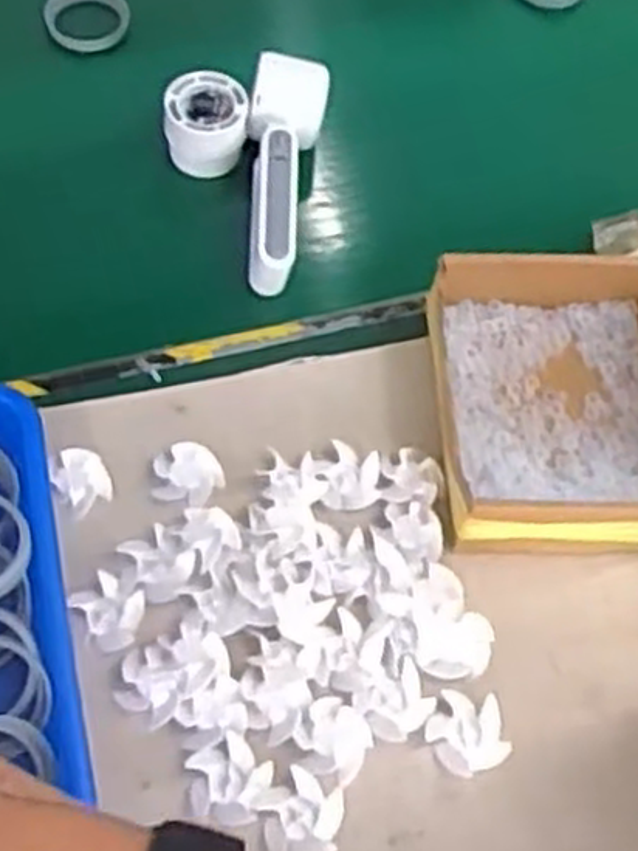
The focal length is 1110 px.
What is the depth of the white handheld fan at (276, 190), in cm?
72.6
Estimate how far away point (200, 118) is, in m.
0.734
